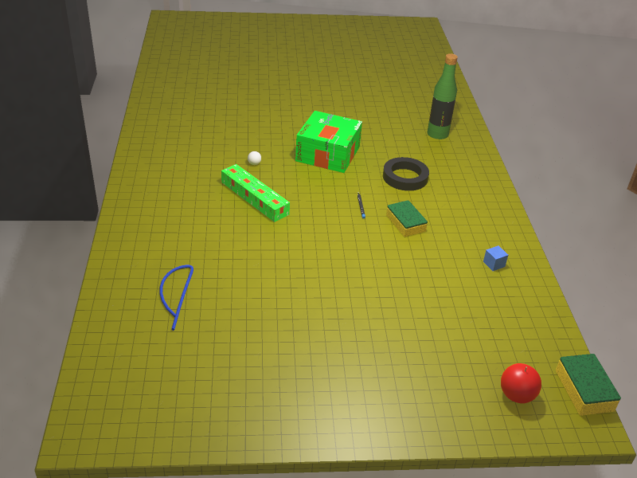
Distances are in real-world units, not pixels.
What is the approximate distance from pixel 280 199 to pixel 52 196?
4.341 feet

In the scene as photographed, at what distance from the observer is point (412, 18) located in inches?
106.50

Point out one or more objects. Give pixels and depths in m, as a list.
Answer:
- bottle (443, 100): 2.007 m
- block (495, 258): 1.647 m

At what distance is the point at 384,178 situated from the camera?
190.6 cm

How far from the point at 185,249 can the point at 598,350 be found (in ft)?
4.875

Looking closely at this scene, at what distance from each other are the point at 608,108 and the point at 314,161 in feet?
7.709

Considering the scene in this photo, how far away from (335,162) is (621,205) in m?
1.689

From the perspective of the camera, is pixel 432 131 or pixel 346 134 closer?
pixel 346 134

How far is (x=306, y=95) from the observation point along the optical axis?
7.310 ft

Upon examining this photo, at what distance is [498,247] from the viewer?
66.03 inches

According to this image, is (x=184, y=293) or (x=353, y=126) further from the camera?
(x=353, y=126)

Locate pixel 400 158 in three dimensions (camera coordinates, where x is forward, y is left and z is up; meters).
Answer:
(1.954, -0.210, 0.208)

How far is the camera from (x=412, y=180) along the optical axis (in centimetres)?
187.8

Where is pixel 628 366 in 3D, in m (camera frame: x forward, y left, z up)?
(2.424, -0.989, -0.407)

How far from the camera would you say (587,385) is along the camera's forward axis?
54.18 inches

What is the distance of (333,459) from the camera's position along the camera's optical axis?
1272 mm

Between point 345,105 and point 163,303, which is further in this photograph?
point 345,105

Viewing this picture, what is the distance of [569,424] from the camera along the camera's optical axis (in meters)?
1.356
